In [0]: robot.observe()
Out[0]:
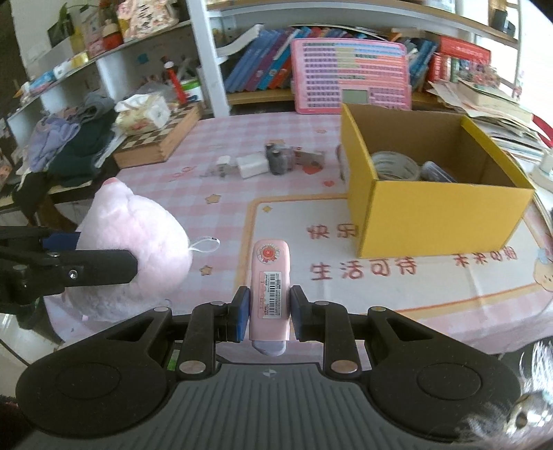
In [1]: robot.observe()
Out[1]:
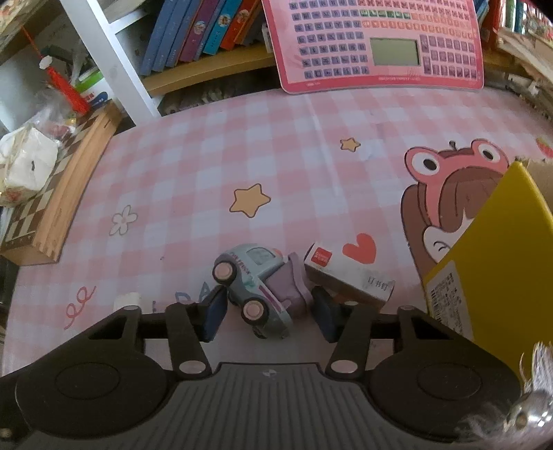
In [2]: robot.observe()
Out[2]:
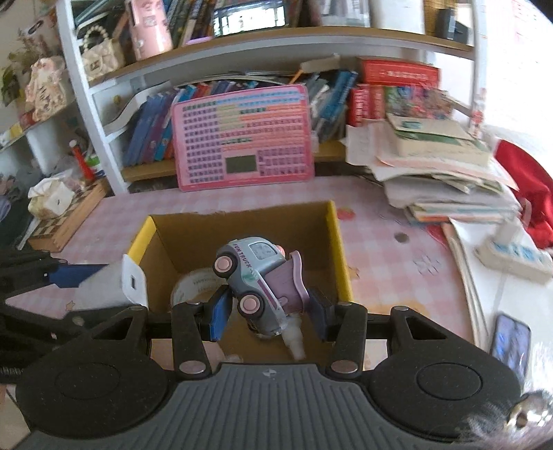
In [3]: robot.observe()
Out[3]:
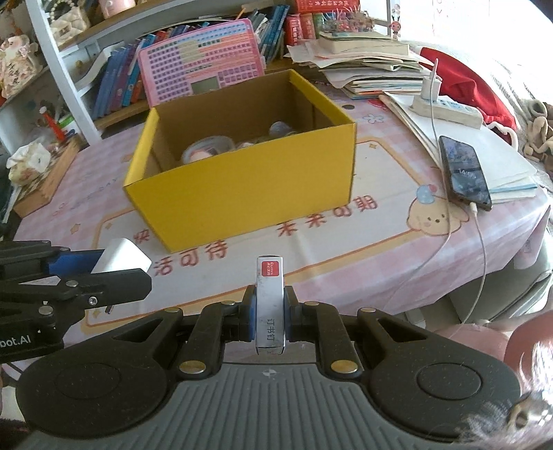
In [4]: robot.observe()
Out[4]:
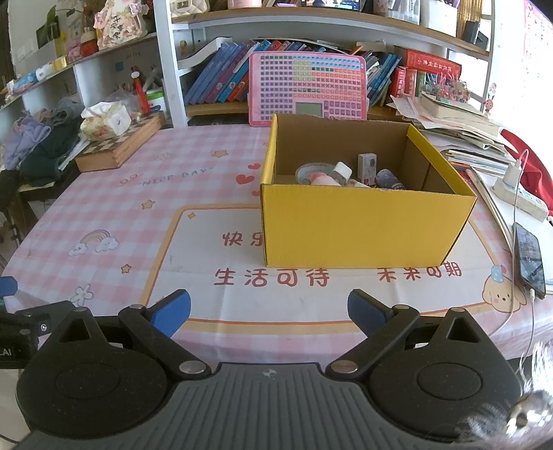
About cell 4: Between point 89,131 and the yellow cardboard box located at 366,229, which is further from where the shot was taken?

Point 89,131

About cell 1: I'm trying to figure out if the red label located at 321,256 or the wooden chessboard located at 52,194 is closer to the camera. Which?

The red label

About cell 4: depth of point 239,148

About 55.5 centimetres

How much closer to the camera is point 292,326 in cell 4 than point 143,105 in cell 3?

36.8 centimetres

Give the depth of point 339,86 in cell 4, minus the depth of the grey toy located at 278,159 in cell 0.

17.0 centimetres

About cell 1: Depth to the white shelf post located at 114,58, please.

About 25.0 centimetres

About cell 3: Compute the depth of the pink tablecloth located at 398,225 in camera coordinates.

About 29.4 centimetres

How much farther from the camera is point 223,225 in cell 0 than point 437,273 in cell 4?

8.9 centimetres

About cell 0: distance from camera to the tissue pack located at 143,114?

About 52.5 centimetres

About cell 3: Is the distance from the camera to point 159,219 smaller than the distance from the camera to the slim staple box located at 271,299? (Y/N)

N

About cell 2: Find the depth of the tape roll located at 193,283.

About 34.2 centimetres

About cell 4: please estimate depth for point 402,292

About 27.6 centimetres

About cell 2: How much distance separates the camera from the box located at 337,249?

About 24.5 centimetres

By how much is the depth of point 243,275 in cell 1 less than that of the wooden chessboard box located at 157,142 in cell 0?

38.6 centimetres

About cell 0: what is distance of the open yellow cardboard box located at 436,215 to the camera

About 23.8 centimetres

